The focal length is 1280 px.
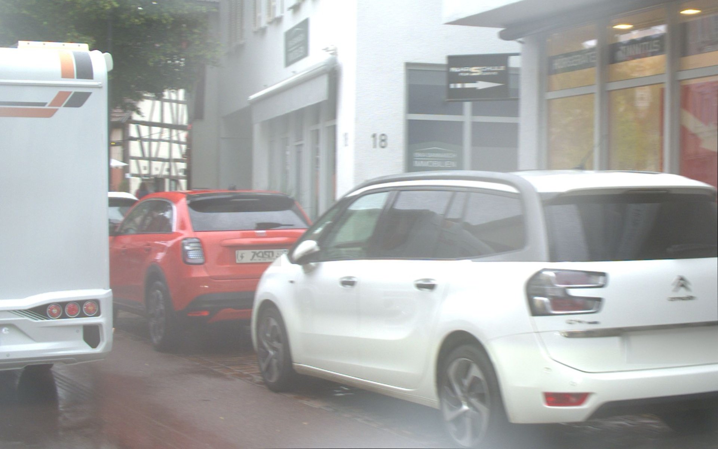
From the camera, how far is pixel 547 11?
1252cm

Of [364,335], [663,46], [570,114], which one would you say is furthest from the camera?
[570,114]

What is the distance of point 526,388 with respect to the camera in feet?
22.4

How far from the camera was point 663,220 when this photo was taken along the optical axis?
688 cm

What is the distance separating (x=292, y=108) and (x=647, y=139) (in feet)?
28.9

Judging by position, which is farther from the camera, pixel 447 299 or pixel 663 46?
pixel 663 46

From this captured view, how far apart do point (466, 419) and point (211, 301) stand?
16.3 ft

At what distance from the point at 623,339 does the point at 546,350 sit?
43cm

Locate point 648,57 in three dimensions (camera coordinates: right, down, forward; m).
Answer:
(2.71, -1.50, 11.93)

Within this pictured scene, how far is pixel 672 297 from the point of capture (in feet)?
22.5

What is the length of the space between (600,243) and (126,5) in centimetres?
1551

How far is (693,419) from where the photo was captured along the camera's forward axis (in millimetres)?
6830

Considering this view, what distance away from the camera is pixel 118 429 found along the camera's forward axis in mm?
8999

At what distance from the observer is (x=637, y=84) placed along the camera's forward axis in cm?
1212

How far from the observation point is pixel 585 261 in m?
6.84

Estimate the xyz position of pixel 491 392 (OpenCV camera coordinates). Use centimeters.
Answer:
(74, 95, 708)

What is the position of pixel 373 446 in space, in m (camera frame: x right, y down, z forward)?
(0.10, 1.36, 7.74)

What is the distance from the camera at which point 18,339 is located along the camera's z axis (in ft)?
29.3

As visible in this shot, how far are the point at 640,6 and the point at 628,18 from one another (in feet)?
2.80

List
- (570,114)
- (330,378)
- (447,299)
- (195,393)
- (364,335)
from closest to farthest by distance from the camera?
(447,299), (364,335), (330,378), (195,393), (570,114)

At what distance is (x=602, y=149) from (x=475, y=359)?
23.3 ft

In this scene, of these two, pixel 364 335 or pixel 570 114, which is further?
pixel 570 114

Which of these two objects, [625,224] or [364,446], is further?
[364,446]
